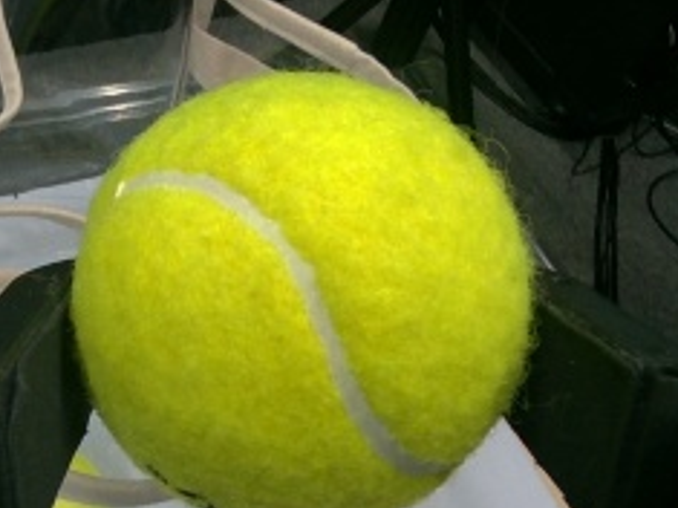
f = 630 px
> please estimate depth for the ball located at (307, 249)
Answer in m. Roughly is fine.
0.07m
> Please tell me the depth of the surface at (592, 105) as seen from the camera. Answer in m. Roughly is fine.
1.58m
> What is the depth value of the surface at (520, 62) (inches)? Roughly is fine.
65in
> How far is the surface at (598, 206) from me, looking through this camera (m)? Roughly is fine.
1.53m
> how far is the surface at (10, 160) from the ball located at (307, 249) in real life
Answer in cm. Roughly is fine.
37cm
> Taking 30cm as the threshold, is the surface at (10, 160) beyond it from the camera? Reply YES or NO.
YES
